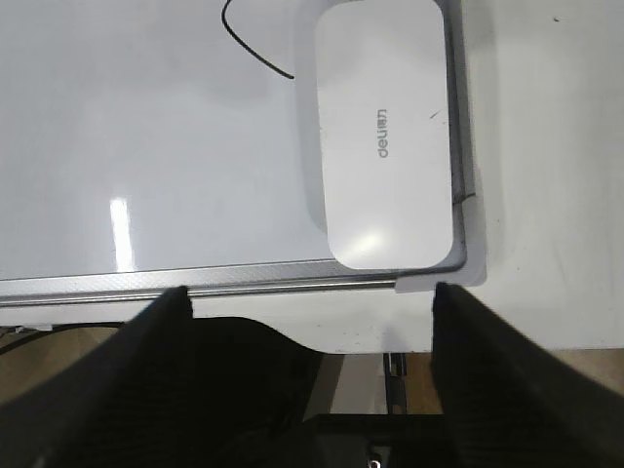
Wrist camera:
**Estimate the camera's range to the white rounded-rectangular plastic eraser located at column 387, row 132.**
0.228 m

**Estimate the camera's range to the surface at column 54, row 353.**
1.085 m

**Estimate the camera's range to the surface at column 248, row 248.**
0.282 m

**Estimate the camera's range to the surface at column 275, row 296.**
0.293 m

**Estimate the camera's range to the surface at column 171, row 297.**
0.108 m

